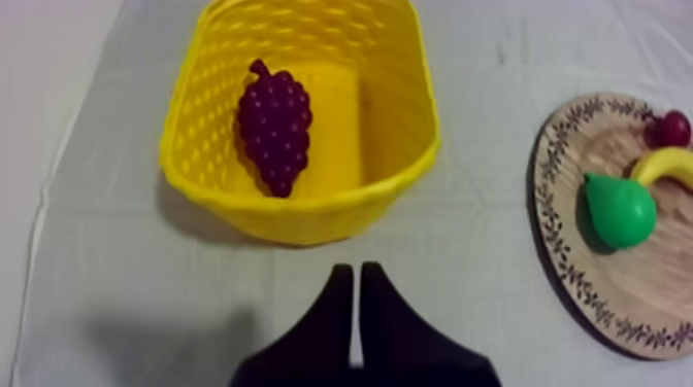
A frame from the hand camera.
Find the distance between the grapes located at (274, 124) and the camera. About 33.6 centimeters
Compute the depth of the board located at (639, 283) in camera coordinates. About 31.9 centimeters
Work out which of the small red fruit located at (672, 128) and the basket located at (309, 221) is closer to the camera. The basket
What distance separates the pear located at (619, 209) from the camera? About 29.8 centimeters
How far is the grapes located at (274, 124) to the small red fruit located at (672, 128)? About 45.0 centimeters
